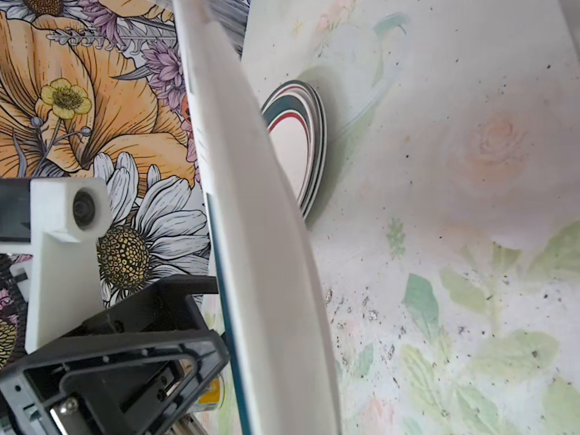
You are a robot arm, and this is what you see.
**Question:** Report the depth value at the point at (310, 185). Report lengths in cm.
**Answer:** It's about 41.6 cm away.

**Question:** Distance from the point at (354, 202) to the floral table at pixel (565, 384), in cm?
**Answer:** It comes to 23.6 cm.

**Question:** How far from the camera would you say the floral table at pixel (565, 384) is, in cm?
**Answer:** That's 20.2 cm.

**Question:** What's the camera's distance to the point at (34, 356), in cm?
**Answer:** Estimated at 17.0 cm.

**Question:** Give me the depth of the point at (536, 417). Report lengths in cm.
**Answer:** Approximately 21.1 cm.

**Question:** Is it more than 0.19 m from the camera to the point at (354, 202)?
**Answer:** yes

